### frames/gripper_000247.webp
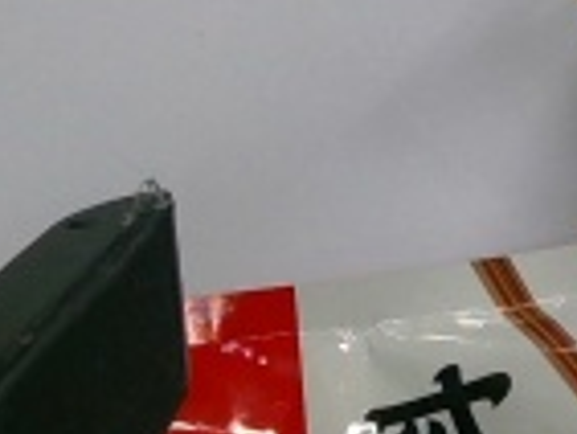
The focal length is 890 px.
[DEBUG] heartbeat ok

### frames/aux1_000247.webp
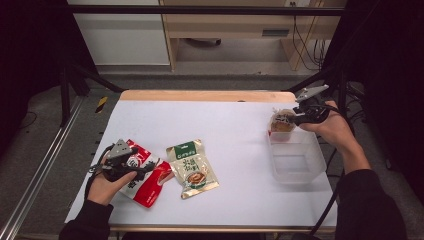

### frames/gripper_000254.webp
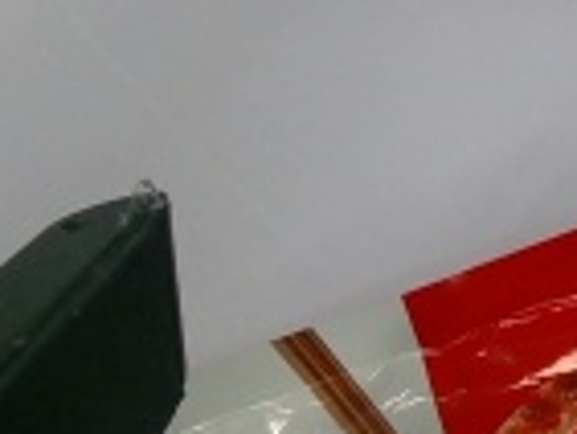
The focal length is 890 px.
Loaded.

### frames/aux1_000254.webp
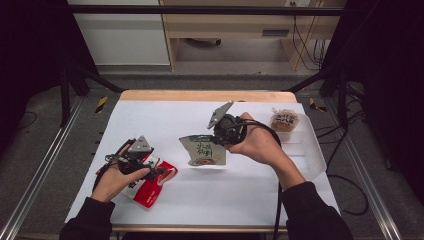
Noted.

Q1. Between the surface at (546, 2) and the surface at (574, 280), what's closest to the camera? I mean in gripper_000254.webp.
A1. The surface at (574, 280).

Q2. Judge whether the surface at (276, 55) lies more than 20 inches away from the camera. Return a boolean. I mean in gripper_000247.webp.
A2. False

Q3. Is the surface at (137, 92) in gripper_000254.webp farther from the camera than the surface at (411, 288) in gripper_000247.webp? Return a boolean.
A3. True

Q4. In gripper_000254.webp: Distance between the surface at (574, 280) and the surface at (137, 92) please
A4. 4.1 inches.

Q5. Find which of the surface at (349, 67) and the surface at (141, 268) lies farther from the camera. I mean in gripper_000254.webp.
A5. The surface at (349, 67).

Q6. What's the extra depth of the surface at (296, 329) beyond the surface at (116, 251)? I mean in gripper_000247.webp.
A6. 3.3 inches.

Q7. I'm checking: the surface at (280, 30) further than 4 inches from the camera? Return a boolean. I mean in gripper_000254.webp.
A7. True

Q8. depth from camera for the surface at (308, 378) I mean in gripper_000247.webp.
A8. 6.6 inches.

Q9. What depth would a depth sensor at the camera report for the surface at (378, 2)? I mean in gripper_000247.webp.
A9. 9.2 inches.

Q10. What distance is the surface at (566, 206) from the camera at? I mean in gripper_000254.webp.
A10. 6.6 inches.

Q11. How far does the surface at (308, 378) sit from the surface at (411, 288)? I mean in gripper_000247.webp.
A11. 1.0 inches.

